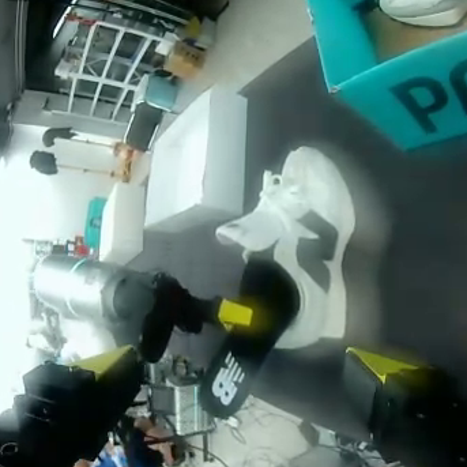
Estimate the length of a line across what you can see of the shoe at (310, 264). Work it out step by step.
True span ~ 23.6 cm
Edges: (263, 177), (344, 327)
Span in the image = sqrt((344 - 263)**2 + (327 - 177)**2) = 170 px
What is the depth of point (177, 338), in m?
0.82
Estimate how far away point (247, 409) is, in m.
1.69
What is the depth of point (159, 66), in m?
3.55
